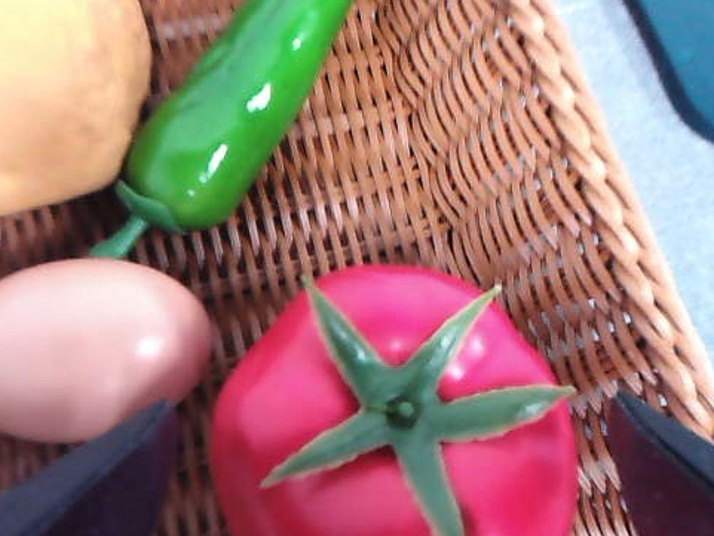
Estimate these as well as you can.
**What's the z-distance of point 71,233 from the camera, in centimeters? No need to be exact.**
approximately 21 cm

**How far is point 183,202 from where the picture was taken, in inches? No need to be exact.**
approximately 7 in

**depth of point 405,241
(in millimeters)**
approximately 211 mm

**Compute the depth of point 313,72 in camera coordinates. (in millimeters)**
approximately 199 mm

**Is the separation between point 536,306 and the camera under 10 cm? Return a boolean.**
false

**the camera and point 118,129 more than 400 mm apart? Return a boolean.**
false

